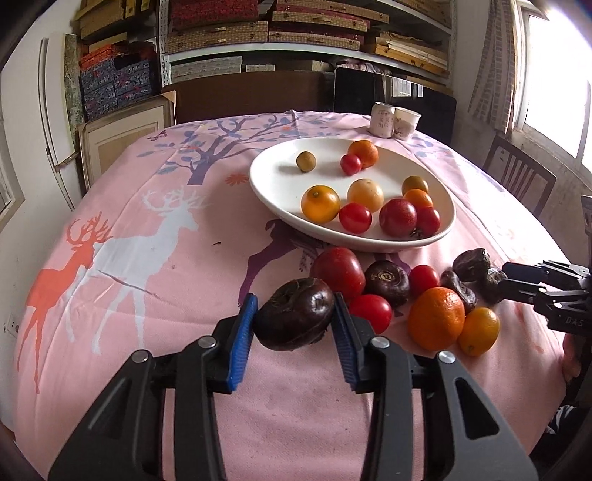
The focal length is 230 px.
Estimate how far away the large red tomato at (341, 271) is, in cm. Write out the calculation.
Real size ≈ 3.9 cm
Endpoints: (319, 255), (364, 287)
Size in pixels = sqrt((364 - 319)^2 + (287 - 255)^2) = 55 px
Depth = focal length * real size / size in pixels = 230 * 3.9 / 55 = 16.3 cm
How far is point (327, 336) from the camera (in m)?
0.149
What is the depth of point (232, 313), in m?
0.159
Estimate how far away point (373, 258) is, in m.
0.202
